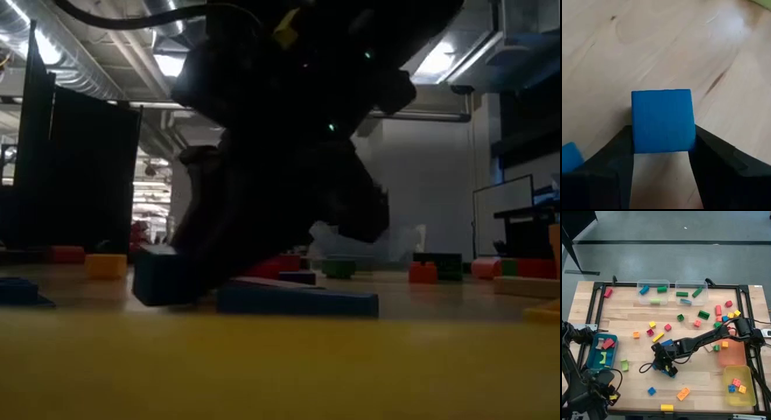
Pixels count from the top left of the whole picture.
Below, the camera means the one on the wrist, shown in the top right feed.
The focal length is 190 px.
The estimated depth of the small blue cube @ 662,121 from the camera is 89 millimetres.
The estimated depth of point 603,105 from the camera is 113 millimetres.
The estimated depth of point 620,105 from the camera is 117 millimetres.
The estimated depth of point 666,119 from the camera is 89 millimetres.
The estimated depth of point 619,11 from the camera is 135 millimetres.
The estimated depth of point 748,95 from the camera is 150 millimetres.
